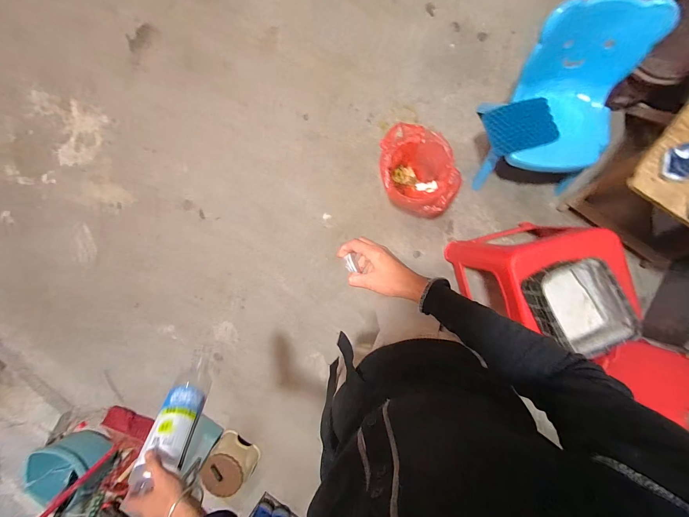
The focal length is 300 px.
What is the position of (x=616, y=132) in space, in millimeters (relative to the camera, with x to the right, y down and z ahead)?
(1094, -505, 1198)

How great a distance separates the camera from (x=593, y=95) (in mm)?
1005

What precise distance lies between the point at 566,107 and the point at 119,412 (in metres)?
2.298

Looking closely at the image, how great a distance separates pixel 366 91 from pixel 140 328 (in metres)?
1.582

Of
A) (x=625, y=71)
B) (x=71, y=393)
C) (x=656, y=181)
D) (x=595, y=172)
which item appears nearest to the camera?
(x=656, y=181)

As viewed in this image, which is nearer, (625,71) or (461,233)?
(625,71)

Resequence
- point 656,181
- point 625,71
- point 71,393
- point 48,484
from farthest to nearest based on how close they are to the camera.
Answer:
1. point 71,393
2. point 48,484
3. point 625,71
4. point 656,181

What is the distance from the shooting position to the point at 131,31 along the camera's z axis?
56.65 inches

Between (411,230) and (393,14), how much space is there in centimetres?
95.0

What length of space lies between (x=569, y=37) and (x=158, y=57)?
66.40 inches

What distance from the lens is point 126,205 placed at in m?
1.475

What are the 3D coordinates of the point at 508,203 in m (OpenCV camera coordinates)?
(0.710, -0.239, 1.290)

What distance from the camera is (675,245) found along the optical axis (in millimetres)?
1138

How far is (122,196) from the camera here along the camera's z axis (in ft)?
4.873

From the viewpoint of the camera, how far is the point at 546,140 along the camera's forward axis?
1028 millimetres

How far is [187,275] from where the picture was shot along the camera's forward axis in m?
1.451

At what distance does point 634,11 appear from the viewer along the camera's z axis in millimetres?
788

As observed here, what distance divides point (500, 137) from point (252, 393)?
1.492 meters

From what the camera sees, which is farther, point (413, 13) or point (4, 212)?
point (4, 212)

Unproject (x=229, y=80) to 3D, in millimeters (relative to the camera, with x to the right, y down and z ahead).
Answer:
(-526, -815, 1361)

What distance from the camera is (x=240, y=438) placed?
1397 mm

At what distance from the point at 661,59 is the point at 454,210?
0.885m

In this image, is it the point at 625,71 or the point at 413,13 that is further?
the point at 413,13
